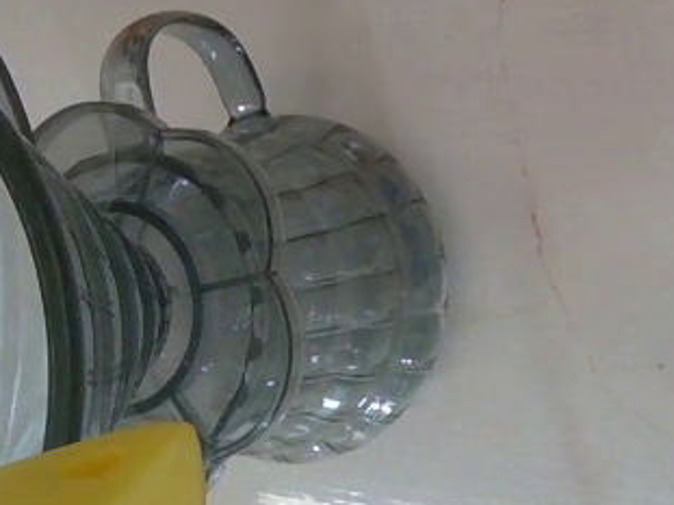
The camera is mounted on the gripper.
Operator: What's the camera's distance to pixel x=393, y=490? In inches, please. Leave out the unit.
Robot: 11.3
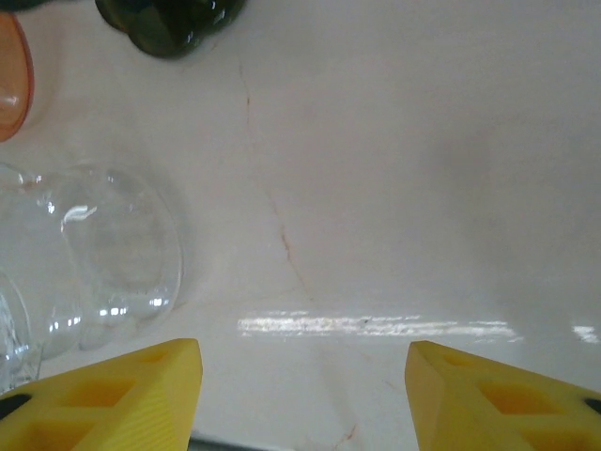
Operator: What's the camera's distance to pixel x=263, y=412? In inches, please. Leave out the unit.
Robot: 8.4
